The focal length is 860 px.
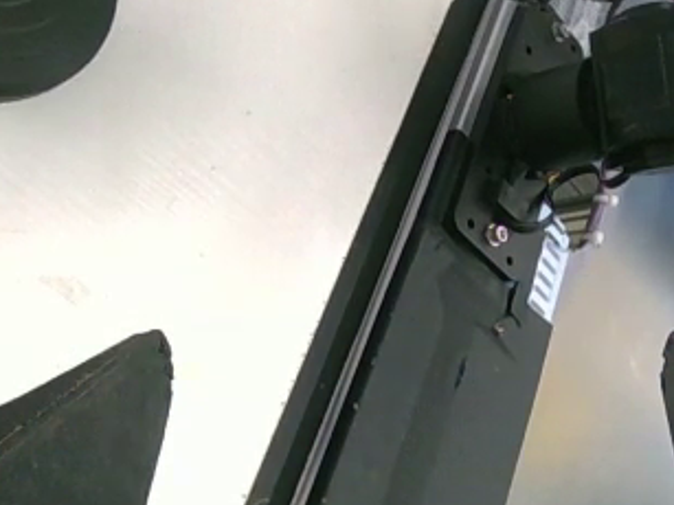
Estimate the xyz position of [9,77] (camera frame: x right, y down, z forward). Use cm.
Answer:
(-11.9, -6.4, 32.8)

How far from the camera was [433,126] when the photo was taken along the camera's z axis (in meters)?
0.50

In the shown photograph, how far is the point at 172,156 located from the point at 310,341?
10.9cm

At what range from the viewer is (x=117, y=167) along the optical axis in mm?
361

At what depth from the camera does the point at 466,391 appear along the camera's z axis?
1.579 feet

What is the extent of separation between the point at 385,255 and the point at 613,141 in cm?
13.8

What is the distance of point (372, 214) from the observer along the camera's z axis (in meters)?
0.46

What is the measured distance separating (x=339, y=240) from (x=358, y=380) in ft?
0.23

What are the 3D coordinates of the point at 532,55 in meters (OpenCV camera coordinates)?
(0.128, -0.129, 0.555)

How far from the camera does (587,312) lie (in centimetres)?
57.9

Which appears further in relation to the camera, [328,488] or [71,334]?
[328,488]

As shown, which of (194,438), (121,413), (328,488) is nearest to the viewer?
(121,413)

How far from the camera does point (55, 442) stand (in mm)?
107

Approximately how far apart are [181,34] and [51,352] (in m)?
0.15

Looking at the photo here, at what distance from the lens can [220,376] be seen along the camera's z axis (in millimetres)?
382

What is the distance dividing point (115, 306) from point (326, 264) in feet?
0.37

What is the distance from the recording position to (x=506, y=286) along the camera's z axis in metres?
0.52

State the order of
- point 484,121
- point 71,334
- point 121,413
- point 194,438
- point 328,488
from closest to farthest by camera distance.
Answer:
point 121,413, point 71,334, point 194,438, point 328,488, point 484,121

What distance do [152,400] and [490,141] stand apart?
0.40 metres

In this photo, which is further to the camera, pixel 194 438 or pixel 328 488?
pixel 328 488

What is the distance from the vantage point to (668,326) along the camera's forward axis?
0.66 m

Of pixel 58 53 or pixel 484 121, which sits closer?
pixel 58 53

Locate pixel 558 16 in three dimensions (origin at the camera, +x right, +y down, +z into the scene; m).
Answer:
(0.153, -0.163, 0.583)
